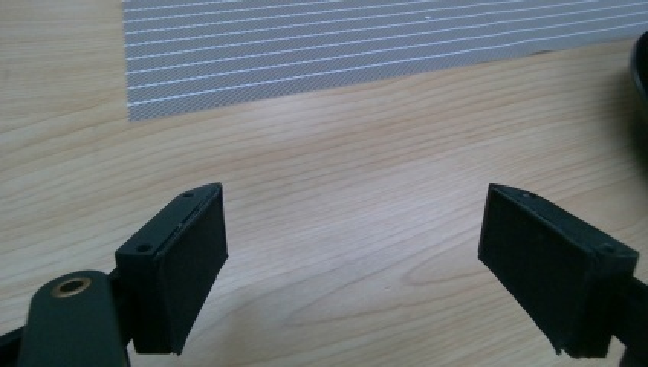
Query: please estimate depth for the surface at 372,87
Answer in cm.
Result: It's roughly 19.9 cm from the lens.
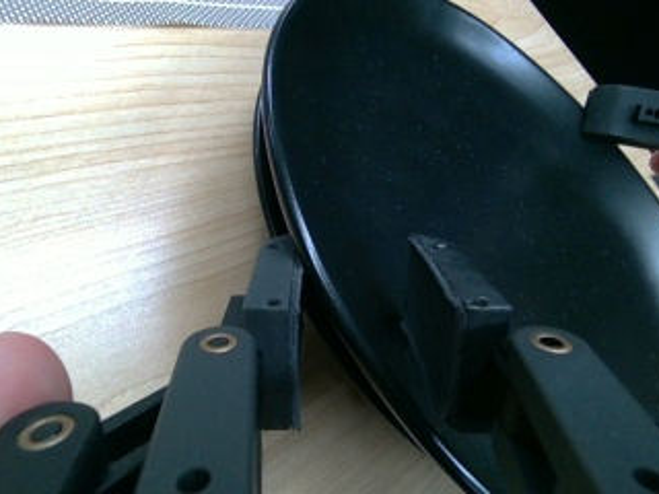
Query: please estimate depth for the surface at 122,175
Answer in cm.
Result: It's roughly 13.9 cm from the lens.
